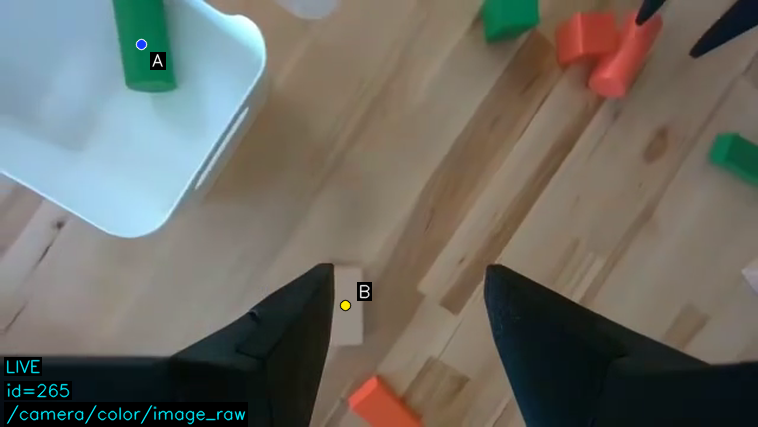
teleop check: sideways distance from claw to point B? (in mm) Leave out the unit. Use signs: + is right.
-39
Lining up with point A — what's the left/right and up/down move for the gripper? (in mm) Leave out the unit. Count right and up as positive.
(-165, 76)
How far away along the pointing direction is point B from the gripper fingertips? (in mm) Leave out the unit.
165
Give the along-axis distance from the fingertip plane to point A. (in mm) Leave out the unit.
170
